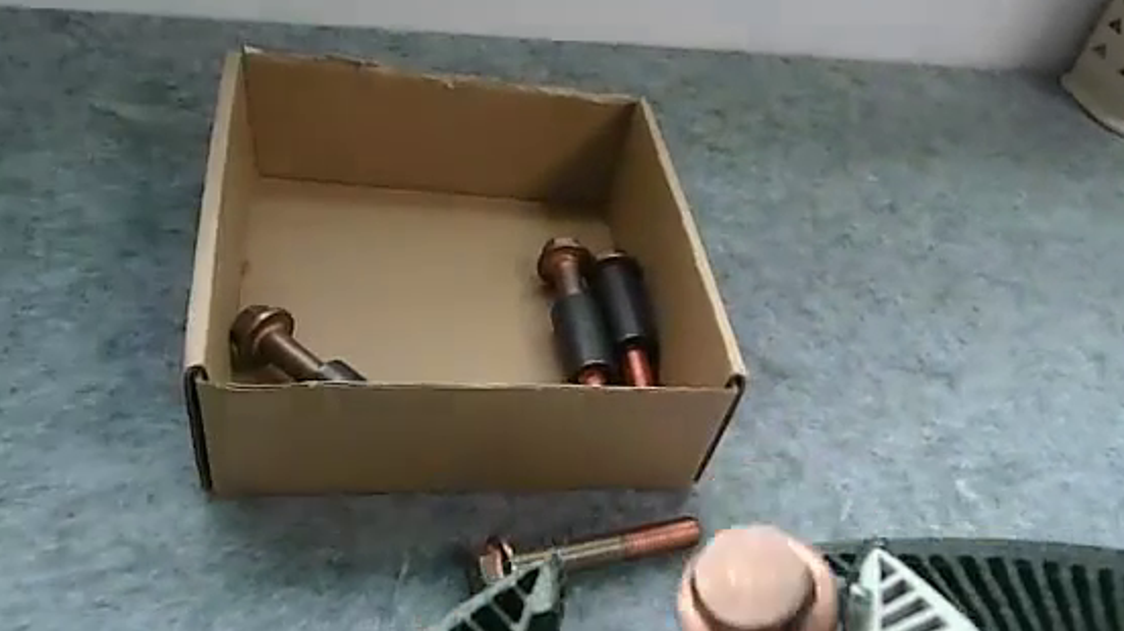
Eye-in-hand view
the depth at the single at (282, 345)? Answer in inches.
11.0in
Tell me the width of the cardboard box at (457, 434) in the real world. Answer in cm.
15.2cm
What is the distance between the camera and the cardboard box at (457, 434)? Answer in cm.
25.9cm
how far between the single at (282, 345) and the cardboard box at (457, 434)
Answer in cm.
6.6cm
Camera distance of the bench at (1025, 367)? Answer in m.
0.391m
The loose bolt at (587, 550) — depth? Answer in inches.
10.6in
